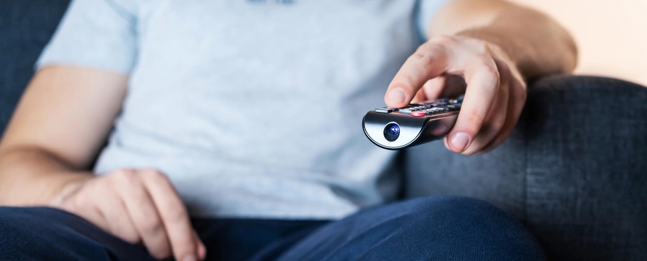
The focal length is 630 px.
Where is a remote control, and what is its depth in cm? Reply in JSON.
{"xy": [410, 123], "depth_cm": 53.4}
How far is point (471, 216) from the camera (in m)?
0.605
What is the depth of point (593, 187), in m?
0.733
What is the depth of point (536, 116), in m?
0.760
